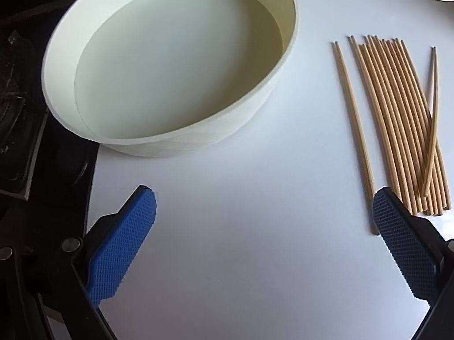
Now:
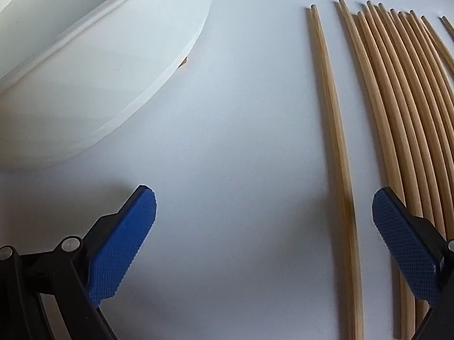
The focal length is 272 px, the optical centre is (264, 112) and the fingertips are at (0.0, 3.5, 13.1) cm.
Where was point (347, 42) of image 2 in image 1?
[358, 69]
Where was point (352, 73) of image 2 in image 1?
[363, 94]
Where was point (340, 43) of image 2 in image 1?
[355, 70]
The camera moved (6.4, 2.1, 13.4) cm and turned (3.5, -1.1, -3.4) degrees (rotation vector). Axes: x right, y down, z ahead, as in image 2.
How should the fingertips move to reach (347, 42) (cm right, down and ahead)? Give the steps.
Match in image 1: (358, 69)
Lens distortion: small
With the camera's turn undone = (358, 69) rotated by (-3.5, 1.1, 3.4) degrees = (365, 91)
Shift in y = 91 − 42 = 49 px
Pixels from centre = 91 − 112 = -21 px
Depth = (focal length × move down − pixels from centre × move ahead) ÷ shift = (272 × 2.1 − (-21) × 13.4) ÷ 49 = (571.2 − (-281.4)) ÷ 49 = 852.6 ÷ 49 = 17.4 cm
Right of the camera ≈ 5.6 cm
Down from the camera ≈ -4.7 cm
Offset = (right, down, depth) − fingertips = (5.6, -4.7, 17.4) − (0.0, 3.5, 13.1) = (5.6, -8.2, 4.3) cm
Would closing now pinch that exact spot? no
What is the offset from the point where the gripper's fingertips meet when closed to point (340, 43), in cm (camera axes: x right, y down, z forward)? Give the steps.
Match in image 1: (355, 70)
Lens distortion: small
With the camera's turn undone = (355, 70) rotated by (-3.5, 1.1, 3.4) degrees = (362, 92)
Shift in y = 92 − 43 = 49 px
Pixels from centre = 92 − 112 = -20 px
Depth = (focal length × move down − pixels from centre × move ahead) ÷ shift = (272 × 2.1 − (-20) × 13.4) ÷ 49 = (571.2 − (-268)) ÷ 49 = 839.2 ÷ 49 = 17.1 cm
Right of the camera ≈ 5.0 cm
Down from the camera ≈ -4.6 cm
Offset = (right, down, depth) − fingertips = (5.0, -4.6, 17.1) − (0.0, 3.5, 13.1) = (5.0, -8.1, 4.0) cm
Would closing now pinch that exact spot? no
